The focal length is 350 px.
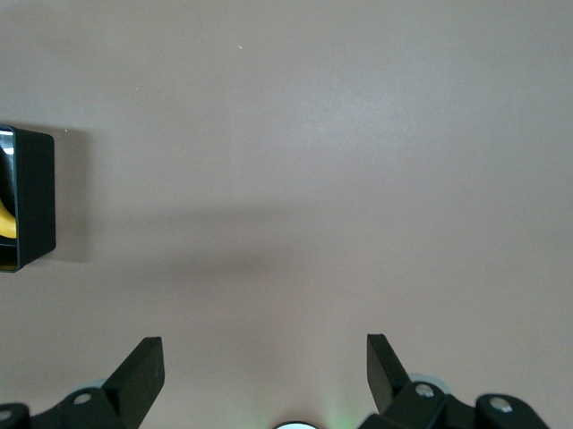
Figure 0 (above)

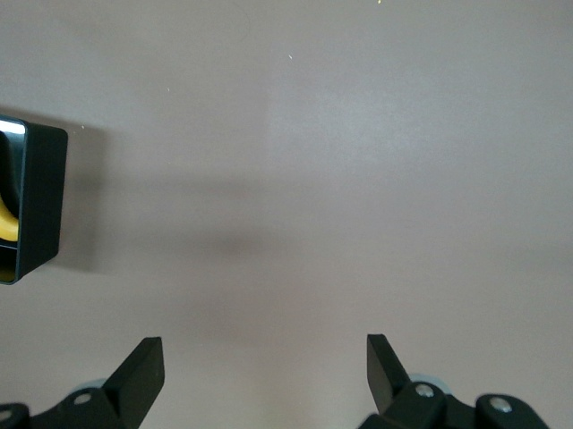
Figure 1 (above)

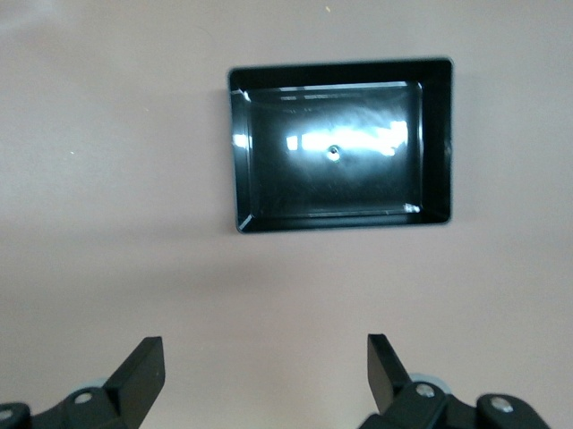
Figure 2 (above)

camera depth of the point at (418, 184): 60.3 cm
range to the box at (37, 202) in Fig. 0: 59.8 cm
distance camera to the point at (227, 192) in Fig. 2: 60.9 cm
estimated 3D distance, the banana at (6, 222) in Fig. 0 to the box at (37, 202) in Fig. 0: 8.1 cm
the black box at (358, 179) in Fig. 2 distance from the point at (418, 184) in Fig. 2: 10.5 cm
